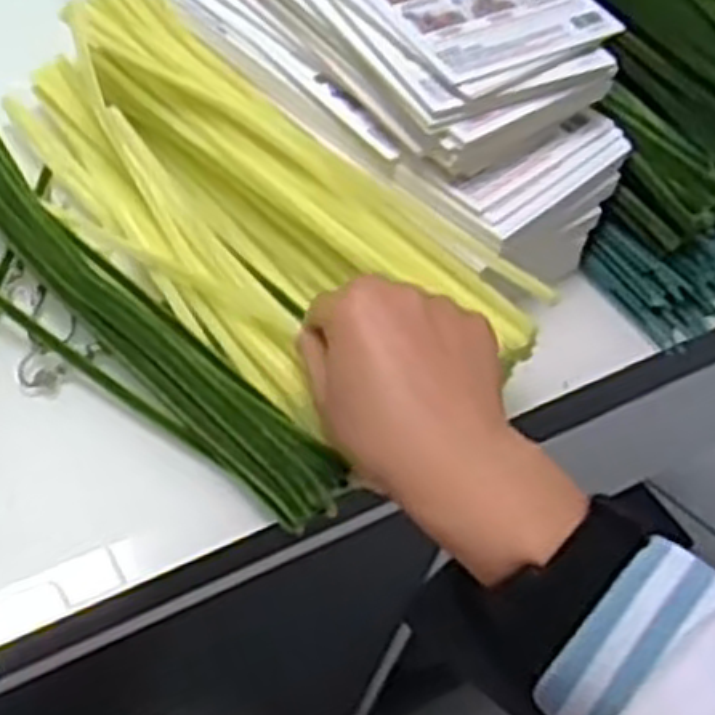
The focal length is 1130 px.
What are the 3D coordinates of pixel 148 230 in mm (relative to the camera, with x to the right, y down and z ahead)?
(-105, -64, 559)

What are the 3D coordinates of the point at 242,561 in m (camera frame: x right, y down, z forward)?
(-0.049, 0.087, 0.484)

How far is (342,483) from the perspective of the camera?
498 mm

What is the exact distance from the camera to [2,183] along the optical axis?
546 millimetres

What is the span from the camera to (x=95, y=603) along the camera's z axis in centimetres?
46.0

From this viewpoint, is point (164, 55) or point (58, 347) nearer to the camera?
point (58, 347)

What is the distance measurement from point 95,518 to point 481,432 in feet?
0.554

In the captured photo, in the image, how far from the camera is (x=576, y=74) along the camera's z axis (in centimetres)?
58.6

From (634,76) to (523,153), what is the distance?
0.523 ft

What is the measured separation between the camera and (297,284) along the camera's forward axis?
56.3 centimetres

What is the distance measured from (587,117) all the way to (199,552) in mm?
310

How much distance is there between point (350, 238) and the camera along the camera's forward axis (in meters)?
0.534

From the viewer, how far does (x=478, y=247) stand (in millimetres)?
527

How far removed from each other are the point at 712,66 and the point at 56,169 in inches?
15.26

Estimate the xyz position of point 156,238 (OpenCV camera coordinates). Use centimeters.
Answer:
(-10.0, -6.0, 55.7)

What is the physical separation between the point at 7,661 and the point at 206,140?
10.99 inches

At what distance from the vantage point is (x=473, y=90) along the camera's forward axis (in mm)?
539

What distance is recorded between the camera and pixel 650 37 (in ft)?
2.342

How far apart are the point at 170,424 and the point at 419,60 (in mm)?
210
